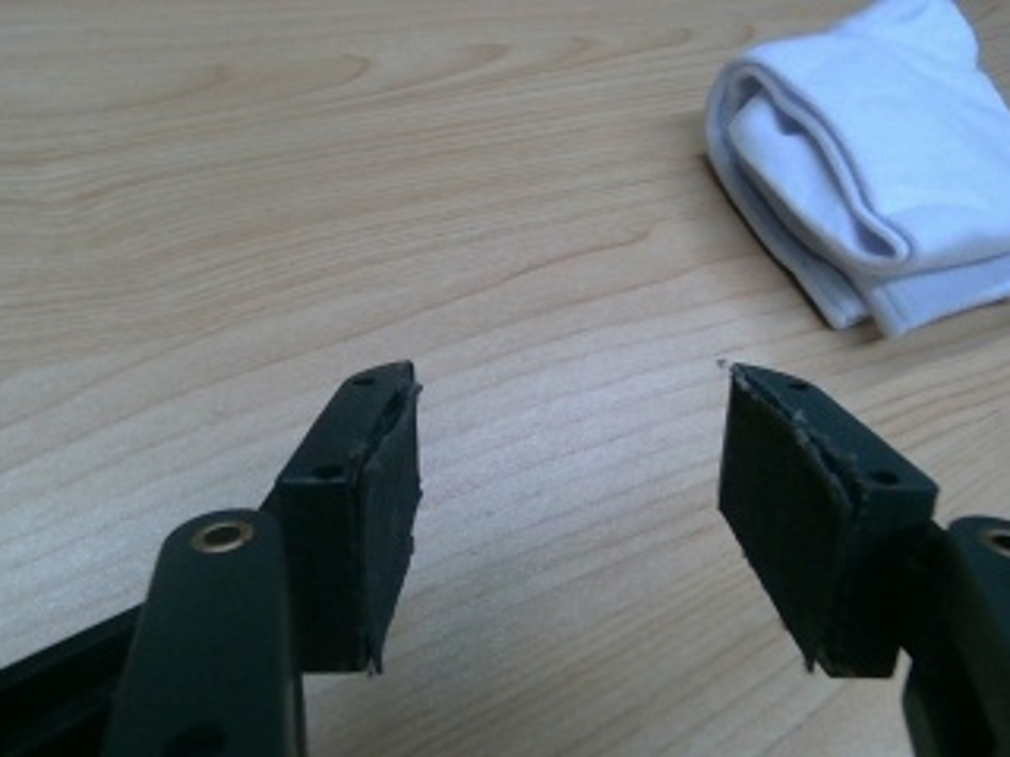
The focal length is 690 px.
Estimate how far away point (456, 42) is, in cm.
23.2
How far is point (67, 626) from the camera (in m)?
0.110
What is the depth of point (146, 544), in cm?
12.0
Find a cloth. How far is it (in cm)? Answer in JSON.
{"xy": [901, 197], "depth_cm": 16.9}
